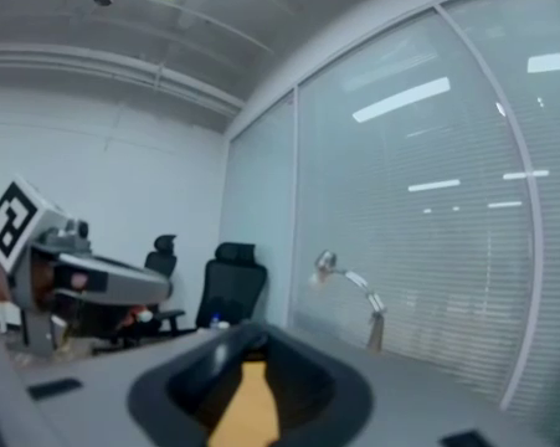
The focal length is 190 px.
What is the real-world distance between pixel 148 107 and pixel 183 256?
6.002 feet

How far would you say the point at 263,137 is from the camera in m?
1.552

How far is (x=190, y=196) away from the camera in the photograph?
196.6cm

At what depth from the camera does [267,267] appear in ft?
4.198

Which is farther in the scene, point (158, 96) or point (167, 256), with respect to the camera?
point (158, 96)

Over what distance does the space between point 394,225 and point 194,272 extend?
1948mm

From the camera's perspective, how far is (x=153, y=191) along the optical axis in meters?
1.704

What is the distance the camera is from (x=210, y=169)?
215.0 cm

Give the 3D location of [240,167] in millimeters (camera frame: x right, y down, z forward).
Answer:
(-389, -572, 1804)

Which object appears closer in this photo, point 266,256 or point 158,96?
point 266,256

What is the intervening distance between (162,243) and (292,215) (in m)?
1.189

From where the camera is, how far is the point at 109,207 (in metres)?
1.404

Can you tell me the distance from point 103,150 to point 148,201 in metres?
0.749

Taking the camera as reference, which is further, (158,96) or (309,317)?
(158,96)

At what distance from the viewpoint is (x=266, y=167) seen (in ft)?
4.781

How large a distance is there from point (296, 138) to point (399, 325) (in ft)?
3.894

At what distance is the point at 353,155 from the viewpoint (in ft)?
2.924

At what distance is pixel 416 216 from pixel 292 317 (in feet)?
2.688

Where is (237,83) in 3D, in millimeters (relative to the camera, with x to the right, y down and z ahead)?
(-533, -1969, 2245)

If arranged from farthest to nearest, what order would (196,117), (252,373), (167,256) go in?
(196,117) > (167,256) > (252,373)

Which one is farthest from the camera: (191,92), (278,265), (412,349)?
(191,92)

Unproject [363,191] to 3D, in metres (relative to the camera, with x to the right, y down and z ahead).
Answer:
(0.381, -0.146, 0.832)

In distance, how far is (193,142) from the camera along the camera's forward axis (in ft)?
6.655
